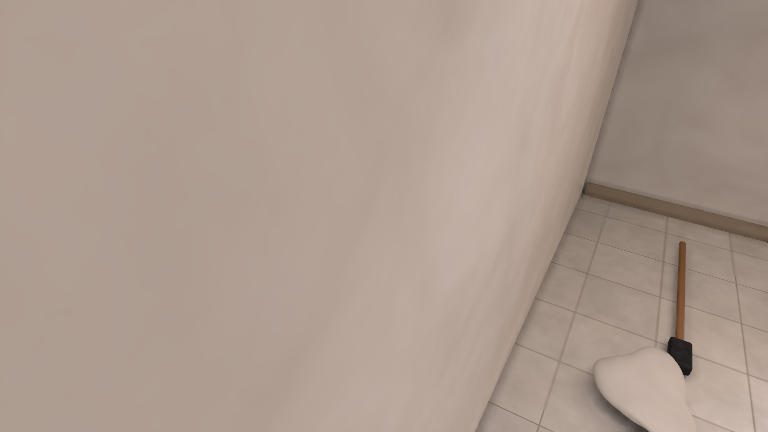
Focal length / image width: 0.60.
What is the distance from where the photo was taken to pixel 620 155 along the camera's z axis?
3144 mm

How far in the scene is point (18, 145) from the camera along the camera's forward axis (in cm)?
15.9

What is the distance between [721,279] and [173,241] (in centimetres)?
308.3

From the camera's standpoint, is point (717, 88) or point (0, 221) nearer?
point (0, 221)

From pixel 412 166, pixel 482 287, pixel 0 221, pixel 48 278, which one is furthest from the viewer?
pixel 482 287

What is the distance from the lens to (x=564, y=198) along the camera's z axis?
221.5cm

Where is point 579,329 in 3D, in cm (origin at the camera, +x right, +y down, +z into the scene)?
(92.0, 53.4, 221.0)

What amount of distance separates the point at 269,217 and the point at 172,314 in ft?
0.26

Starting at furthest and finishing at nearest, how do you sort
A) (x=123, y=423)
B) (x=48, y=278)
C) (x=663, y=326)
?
1. (x=663, y=326)
2. (x=123, y=423)
3. (x=48, y=278)

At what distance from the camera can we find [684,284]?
2483mm

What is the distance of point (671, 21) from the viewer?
2691mm

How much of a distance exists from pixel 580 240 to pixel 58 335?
298.3cm

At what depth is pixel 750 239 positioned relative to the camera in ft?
9.68

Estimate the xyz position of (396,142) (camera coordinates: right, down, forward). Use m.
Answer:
(0.011, -0.065, 0.418)

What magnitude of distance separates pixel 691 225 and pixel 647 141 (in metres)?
0.63

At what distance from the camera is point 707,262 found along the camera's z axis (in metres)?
2.72

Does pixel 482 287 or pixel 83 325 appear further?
pixel 482 287

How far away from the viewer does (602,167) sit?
3.24 m

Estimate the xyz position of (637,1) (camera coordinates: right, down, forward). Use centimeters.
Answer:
(144.4, -122.2, 267.4)

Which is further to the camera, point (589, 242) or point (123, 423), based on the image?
point (589, 242)

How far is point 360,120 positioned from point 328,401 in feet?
0.90

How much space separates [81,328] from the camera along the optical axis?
19.9 centimetres

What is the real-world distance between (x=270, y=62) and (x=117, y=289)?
13.6cm
